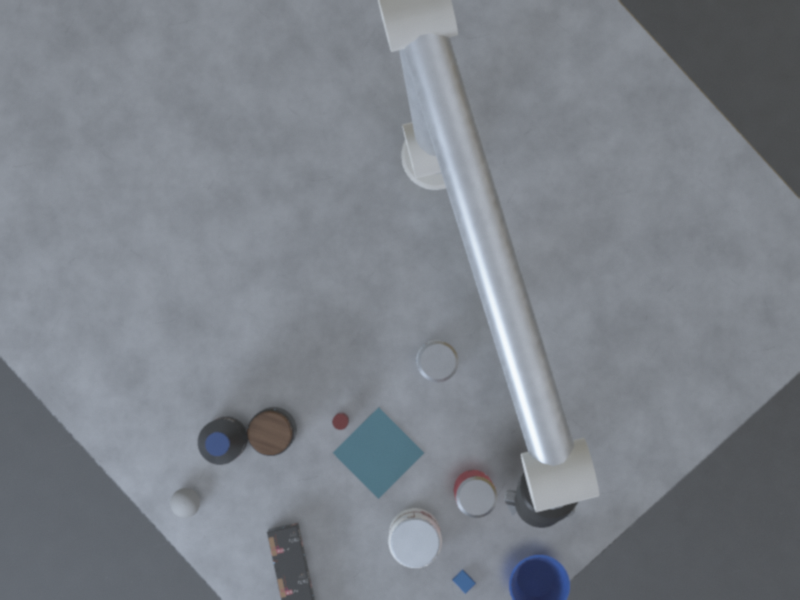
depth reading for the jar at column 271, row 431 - 9.0 feet
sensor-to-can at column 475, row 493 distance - 8.9 feet
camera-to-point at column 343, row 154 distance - 9.4 feet
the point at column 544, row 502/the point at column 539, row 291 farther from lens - the point at column 539, row 291
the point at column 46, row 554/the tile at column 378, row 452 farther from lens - the point at column 46, row 554
